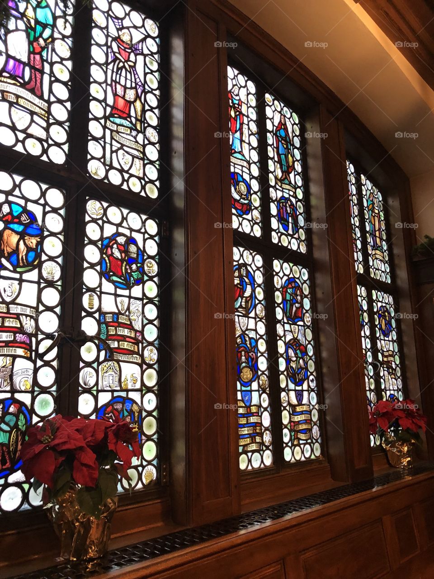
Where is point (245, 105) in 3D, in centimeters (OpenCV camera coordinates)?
(21, -140, 375)

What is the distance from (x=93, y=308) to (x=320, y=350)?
6.91ft

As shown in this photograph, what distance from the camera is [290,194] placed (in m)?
4.03

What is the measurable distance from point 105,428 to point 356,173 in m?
4.20

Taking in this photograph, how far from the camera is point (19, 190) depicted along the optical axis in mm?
2191

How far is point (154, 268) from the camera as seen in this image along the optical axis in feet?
8.94

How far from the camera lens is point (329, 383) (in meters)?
3.79

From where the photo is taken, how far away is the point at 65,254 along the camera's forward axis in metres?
2.30

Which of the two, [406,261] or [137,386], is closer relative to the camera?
[137,386]

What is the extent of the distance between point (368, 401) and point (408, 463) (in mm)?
596

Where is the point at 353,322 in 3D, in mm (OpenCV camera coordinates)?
(1126, 271, 4074)

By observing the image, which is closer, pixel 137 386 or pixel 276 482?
pixel 137 386

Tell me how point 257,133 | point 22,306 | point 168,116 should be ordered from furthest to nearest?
point 257,133 → point 168,116 → point 22,306

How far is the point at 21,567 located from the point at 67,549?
0.22m

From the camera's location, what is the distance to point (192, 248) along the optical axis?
9.00 ft

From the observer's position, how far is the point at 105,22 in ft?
9.21

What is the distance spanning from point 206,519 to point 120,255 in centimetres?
139

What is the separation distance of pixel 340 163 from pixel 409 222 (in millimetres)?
1751

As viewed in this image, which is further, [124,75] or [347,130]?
[347,130]

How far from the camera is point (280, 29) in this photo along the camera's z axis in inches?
147

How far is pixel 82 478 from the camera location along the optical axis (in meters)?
1.71

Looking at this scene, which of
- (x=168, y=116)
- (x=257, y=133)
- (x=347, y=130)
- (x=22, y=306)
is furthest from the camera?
(x=347, y=130)

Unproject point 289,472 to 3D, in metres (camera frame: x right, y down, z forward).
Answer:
(0.49, 1.23, 3.30)
